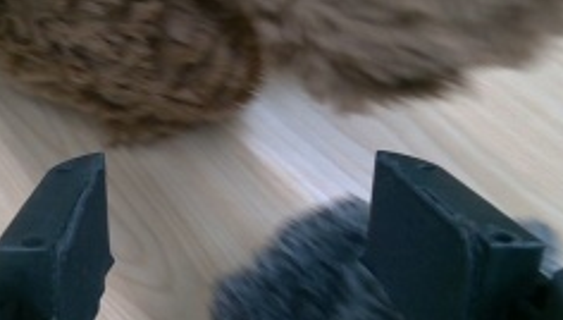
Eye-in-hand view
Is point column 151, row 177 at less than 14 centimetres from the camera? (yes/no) No
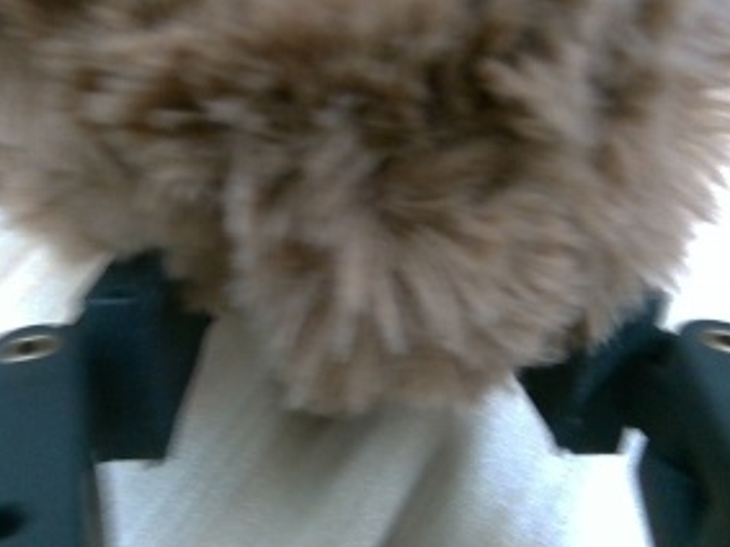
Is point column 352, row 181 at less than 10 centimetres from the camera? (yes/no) Yes
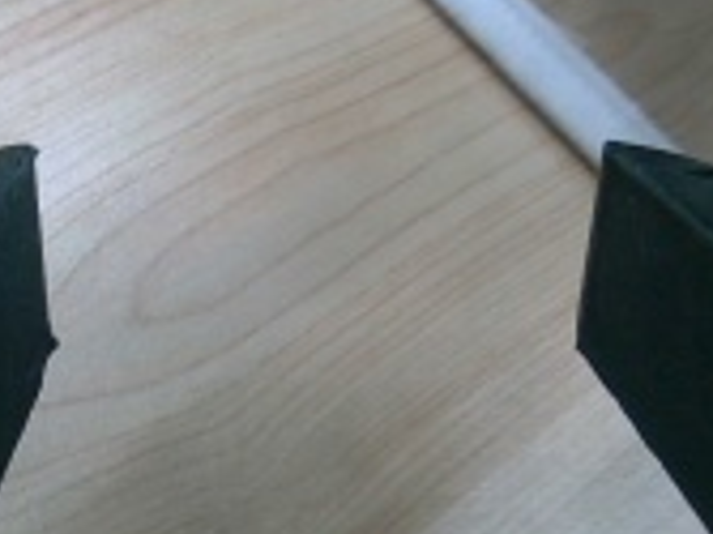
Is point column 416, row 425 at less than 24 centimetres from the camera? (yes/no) Yes
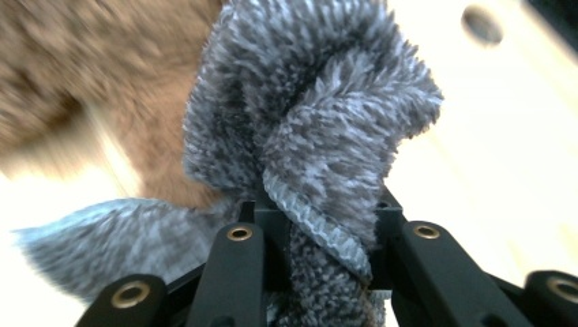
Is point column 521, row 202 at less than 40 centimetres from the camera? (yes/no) Yes
